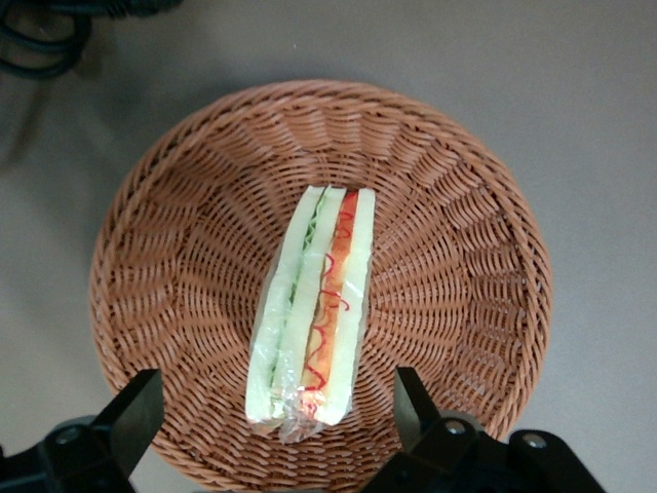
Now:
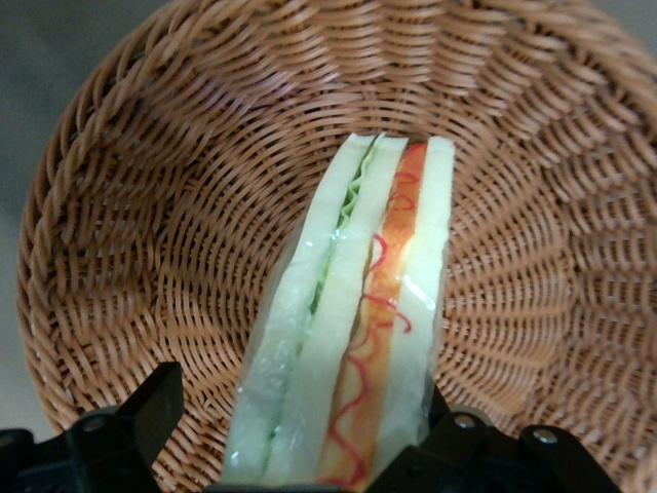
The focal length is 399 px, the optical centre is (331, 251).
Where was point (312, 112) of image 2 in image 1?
[284, 171]
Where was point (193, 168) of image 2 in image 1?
[204, 208]
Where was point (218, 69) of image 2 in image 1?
[222, 148]
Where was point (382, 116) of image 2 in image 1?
[331, 173]
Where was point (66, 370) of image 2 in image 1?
[118, 345]
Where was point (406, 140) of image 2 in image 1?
[344, 190]
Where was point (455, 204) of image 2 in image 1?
[381, 232]
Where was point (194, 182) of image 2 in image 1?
[204, 217]
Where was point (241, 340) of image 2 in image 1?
[237, 327]
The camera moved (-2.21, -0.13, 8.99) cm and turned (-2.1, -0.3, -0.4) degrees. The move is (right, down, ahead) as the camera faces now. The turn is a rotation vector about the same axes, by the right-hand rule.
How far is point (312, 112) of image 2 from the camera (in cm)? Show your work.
Match in image 1: (284, 171)
Lens distortion: small
Corrected for the turn = (284, 171) rotated by (2.1, 0.3, 0.4) degrees = (286, 155)
Parallax in y = 155 - 112 = 43 px
Pixels from centre = 155 - 251 = -96 px
Depth = (focal length * move down - pixels from centre * move ahead) / parallax = (399 * (-0.13) - (-96) * 8.99) / 43 = (-51.87 - (-863.04)) / 43 = 811.17 / 43 = 18.9 cm
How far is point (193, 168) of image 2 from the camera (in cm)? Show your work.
Match in image 1: (204, 208)
Lens distortion: small
Corrected for the turn = (204, 208) rotated by (2.1, 0.3, 0.4) degrees = (206, 192)
Parallax in y = 192 - 168 = 24 px
Pixels from centre = 192 - 251 = -59 px
Depth = (focal length * move down - pixels from centre * move ahead) / parallax = (399 * (-0.13) - (-59) * 8.99) / 24 = (-51.87 - (-530.41)) / 24 = 478.54 / 24 = 19.9 cm
